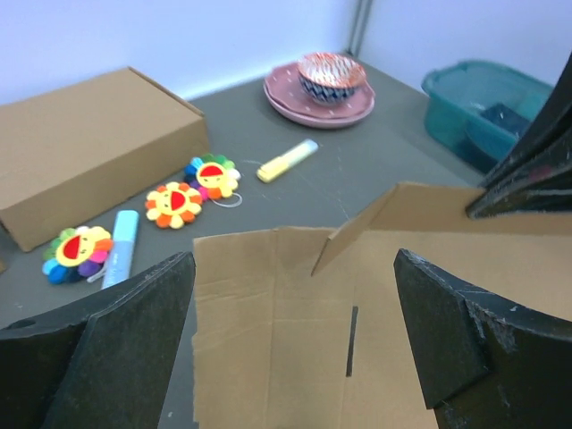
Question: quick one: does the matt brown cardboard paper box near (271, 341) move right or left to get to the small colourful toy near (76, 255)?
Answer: left

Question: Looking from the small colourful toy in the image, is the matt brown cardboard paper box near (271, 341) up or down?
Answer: down

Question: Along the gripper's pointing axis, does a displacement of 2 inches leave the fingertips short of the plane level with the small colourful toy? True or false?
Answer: True

